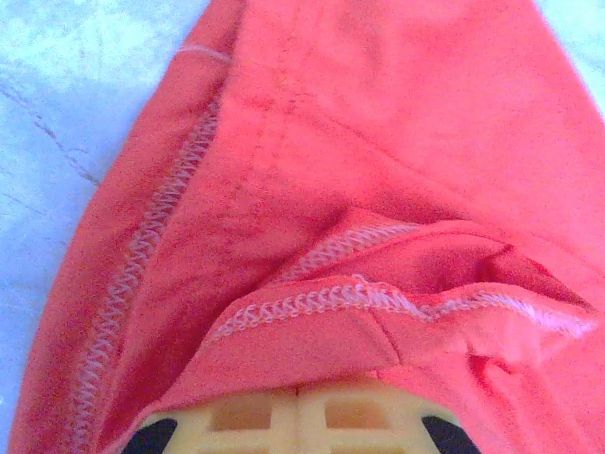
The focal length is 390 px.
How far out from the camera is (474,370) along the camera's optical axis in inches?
5.98

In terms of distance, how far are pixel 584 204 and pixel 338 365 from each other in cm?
15.2

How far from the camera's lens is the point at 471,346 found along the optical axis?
0.115m

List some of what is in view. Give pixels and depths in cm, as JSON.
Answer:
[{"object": "shirt", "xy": [359, 186], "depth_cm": 11.9}]

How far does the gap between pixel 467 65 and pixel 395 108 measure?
0.107 ft

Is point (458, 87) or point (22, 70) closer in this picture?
point (22, 70)

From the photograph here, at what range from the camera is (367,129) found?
116mm

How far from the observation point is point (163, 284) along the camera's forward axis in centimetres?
9.6

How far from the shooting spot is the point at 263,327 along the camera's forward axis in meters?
0.078

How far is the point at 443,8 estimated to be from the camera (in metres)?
0.118

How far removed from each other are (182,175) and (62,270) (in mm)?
35

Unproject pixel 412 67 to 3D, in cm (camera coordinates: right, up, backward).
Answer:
(3.3, 4.8, -11.9)

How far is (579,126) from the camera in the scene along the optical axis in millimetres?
155

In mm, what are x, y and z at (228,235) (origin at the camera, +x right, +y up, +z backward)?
(-19, -2, -103)

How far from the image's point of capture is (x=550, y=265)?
169mm

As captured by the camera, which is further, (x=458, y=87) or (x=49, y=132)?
(x=458, y=87)

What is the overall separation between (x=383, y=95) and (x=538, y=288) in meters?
0.097
